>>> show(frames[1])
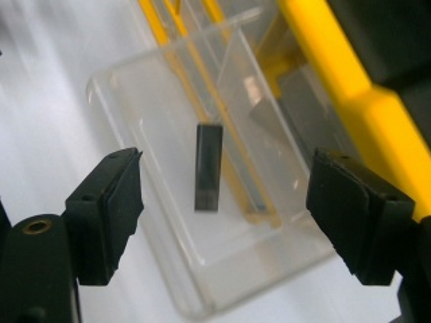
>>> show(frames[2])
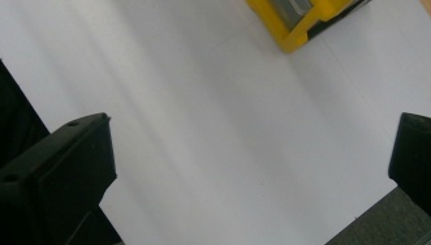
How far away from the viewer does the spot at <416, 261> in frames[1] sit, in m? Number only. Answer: 0.072
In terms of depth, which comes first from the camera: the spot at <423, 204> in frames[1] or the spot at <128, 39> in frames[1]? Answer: spot at <423, 204> in frames[1]
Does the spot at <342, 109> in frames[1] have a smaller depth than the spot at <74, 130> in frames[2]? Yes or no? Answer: No.
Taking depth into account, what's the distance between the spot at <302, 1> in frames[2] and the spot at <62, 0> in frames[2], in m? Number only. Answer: 0.283
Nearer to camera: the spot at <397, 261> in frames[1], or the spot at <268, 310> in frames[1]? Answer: spot at <397, 261> in frames[1]
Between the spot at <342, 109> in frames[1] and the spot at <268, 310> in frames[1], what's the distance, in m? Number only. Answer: 0.361
